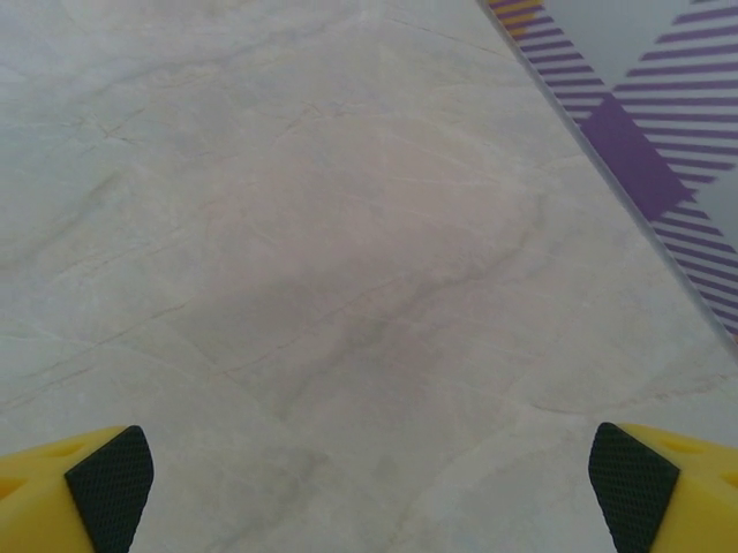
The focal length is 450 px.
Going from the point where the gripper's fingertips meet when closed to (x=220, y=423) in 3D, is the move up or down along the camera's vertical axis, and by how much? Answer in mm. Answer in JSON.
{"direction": "down", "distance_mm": 19}

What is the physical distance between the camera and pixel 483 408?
18.9 cm

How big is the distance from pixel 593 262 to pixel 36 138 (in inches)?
10.61

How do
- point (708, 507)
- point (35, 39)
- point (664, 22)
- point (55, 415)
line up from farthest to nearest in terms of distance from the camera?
1. point (664, 22)
2. point (35, 39)
3. point (55, 415)
4. point (708, 507)

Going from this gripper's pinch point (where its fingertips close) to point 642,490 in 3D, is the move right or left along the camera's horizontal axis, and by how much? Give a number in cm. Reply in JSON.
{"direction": "right", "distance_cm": 4.7}

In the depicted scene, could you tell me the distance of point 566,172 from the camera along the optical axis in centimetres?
25.0

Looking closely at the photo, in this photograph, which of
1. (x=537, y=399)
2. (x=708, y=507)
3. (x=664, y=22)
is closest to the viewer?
(x=708, y=507)

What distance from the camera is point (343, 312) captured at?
0.194m

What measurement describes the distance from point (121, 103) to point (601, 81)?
303 mm

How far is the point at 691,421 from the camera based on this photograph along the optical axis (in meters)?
0.203

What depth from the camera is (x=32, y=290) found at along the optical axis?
0.573ft

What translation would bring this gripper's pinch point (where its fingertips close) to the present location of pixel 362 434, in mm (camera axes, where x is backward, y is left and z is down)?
(-83, 2, 26)

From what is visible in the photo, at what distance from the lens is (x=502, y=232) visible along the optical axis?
0.225 m

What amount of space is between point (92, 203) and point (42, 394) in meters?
0.081

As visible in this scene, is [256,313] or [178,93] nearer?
[256,313]

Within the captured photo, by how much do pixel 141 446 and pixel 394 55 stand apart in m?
0.244

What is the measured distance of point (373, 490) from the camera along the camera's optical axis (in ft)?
0.553

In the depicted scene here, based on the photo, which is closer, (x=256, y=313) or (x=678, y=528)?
(x=678, y=528)

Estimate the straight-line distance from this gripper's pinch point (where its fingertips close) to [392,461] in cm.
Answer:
8.9

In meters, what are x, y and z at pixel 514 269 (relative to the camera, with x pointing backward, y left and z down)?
(-0.218, -0.073, -0.004)

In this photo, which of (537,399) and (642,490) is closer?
(642,490)

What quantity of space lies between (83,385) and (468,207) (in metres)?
0.184

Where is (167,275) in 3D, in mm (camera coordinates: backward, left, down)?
(-187, 81, -1)

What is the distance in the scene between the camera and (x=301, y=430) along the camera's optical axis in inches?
6.78

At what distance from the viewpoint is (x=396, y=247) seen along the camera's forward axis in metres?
0.211

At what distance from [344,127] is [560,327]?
0.477 feet

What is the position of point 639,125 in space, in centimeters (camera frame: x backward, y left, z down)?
(-30.1, -18.5, -10.3)
